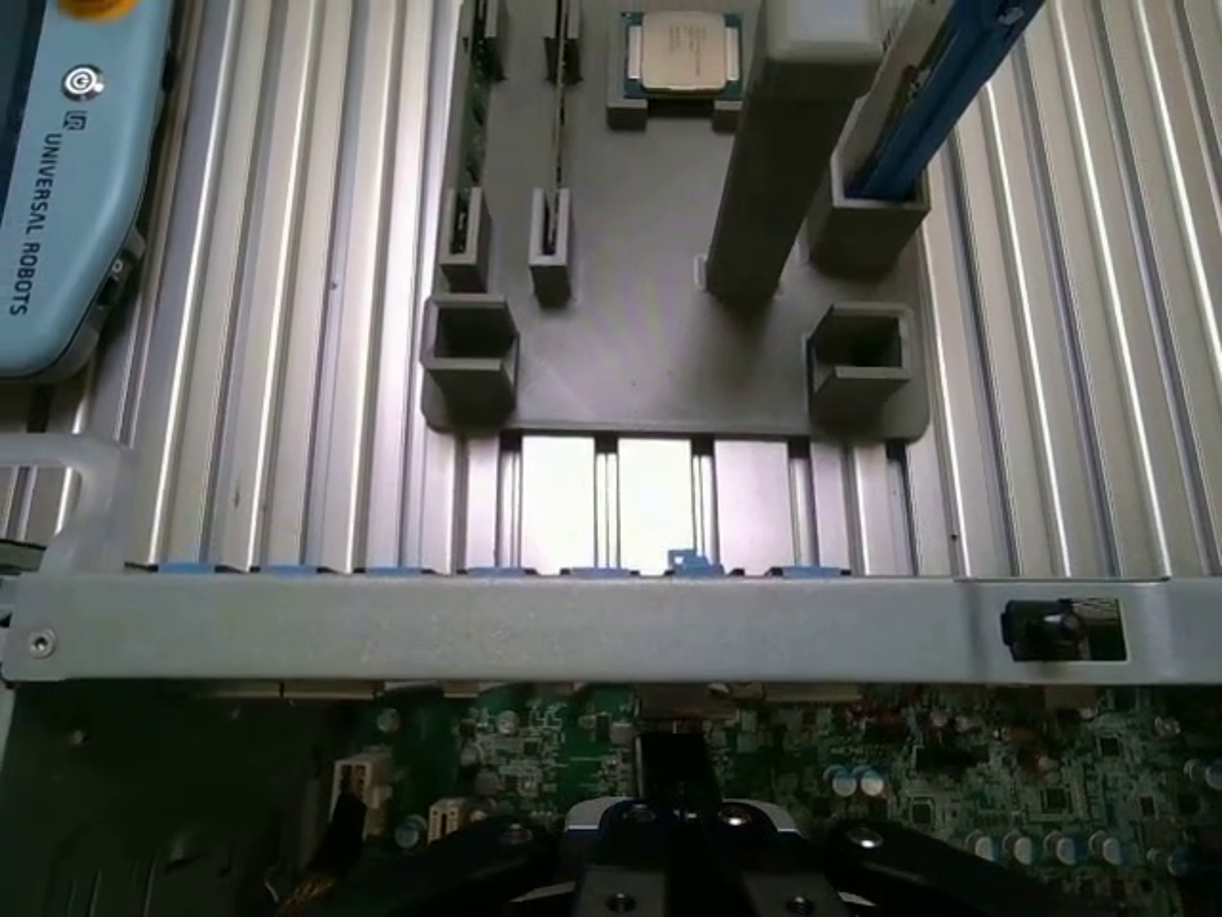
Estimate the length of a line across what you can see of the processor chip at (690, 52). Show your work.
Physical size ≈ 4.1 cm
Edge pixels: (640, 52), (730, 52)
Apparent size = 730 - 640 = 90 px
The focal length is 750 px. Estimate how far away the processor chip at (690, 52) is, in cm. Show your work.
Depth = focal length · physical size / apparent size = 750 · 4.1 / 90 = 34.2 cm
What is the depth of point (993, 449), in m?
0.31
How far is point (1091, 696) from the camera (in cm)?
23.2
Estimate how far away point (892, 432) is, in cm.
30.6
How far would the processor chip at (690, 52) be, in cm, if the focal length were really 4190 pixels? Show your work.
Depth = focal length · physical size / apparent size = 4190 · 4.1 / 90 = 190.9 cm
